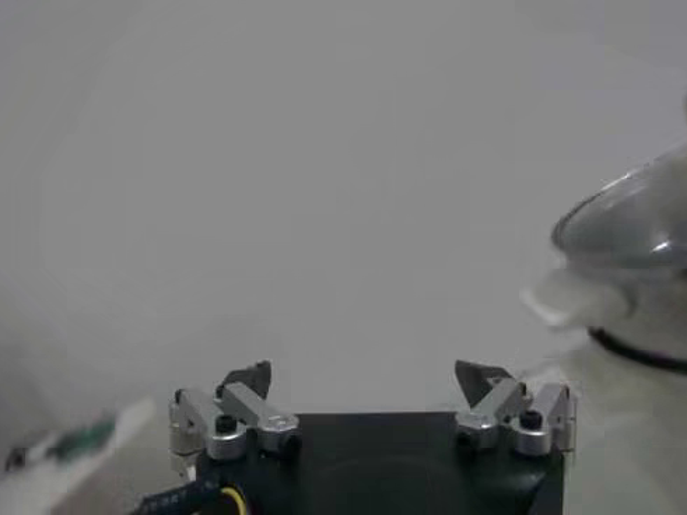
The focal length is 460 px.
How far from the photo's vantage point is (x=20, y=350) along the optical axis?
0.709m

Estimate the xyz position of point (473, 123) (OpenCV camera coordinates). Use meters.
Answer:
(0.167, -0.171, 0.598)

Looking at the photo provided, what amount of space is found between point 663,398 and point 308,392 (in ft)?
1.602

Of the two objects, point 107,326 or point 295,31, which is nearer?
point 295,31

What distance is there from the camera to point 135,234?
2.179 feet

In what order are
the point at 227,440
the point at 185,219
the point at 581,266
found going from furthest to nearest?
the point at 185,219, the point at 581,266, the point at 227,440

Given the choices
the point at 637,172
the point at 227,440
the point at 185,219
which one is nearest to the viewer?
the point at 227,440

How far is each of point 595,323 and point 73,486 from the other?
460mm

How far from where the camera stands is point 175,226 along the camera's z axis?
0.656 m

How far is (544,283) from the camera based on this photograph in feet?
1.060

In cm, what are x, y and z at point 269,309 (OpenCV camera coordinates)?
(-10.7, 7.5, 66.1)

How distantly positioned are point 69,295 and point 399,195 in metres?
0.515

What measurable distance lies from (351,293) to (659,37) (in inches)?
19.39

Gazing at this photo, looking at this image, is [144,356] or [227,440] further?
[144,356]

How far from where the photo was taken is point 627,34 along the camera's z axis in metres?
0.565

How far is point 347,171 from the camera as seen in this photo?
62.2 cm

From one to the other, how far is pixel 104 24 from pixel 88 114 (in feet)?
0.401

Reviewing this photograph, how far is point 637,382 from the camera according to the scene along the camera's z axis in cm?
27.1

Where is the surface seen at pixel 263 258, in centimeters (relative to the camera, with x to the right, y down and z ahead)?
(-11.3, 0.1, 65.1)

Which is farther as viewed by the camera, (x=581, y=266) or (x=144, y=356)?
(x=144, y=356)

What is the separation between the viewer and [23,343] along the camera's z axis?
0.707 meters

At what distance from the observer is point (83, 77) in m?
0.640

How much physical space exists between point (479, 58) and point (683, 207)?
30.3 cm
